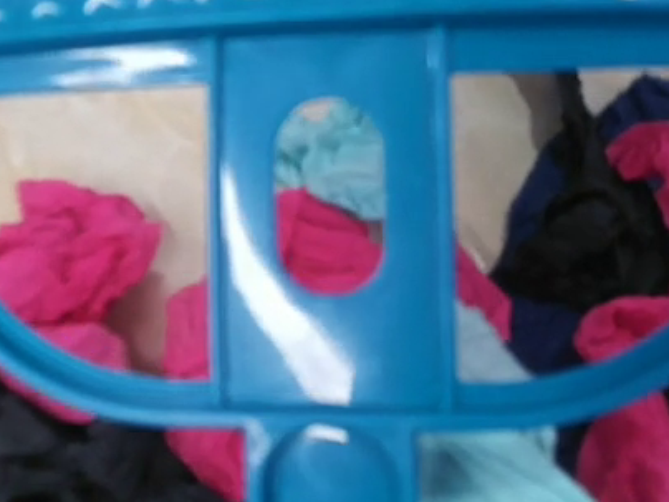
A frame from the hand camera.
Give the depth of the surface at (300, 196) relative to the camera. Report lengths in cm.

17.6 cm

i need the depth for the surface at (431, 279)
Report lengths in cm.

8.5 cm

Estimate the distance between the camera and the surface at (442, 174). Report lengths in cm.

8.5 cm

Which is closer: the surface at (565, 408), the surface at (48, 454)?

the surface at (565, 408)

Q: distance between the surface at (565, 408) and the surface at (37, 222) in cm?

15.0 cm

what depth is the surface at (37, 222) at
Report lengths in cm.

19.6 cm

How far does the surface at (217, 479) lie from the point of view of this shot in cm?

17.3 cm

